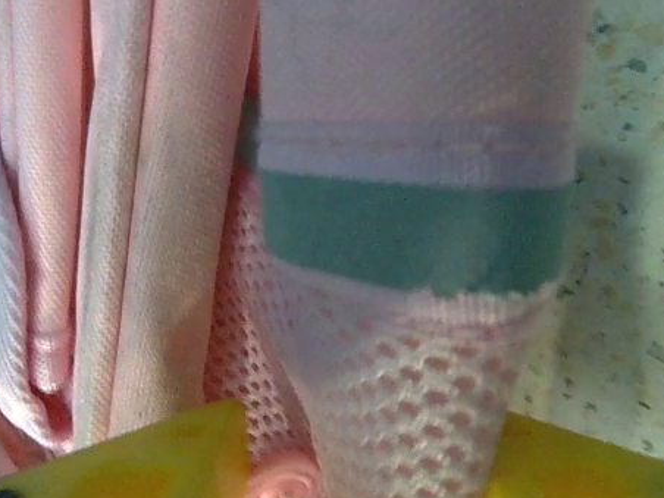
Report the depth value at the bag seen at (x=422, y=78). 5.6 cm
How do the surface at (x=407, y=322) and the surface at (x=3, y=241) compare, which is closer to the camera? the surface at (x=407, y=322)
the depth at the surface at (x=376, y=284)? 6.2 cm
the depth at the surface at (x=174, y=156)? 7.7 cm
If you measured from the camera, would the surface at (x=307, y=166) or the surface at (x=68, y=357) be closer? the surface at (x=307, y=166)
